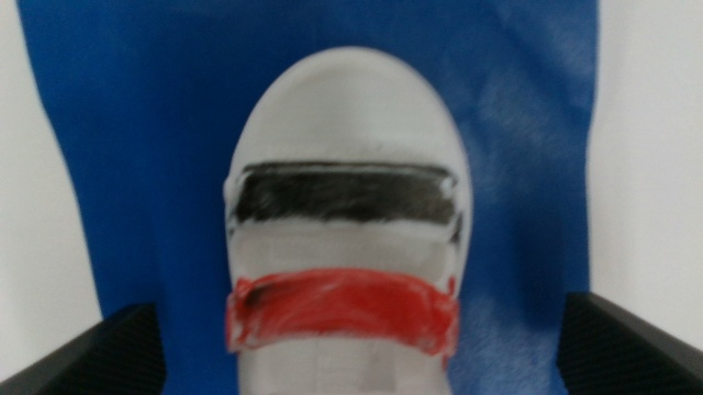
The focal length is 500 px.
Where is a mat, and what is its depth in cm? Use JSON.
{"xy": [133, 110], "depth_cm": 12.2}
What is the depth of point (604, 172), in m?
0.12
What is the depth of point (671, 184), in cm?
12.4
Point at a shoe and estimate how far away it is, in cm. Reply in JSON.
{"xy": [346, 252], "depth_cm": 10.5}
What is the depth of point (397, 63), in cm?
11.7
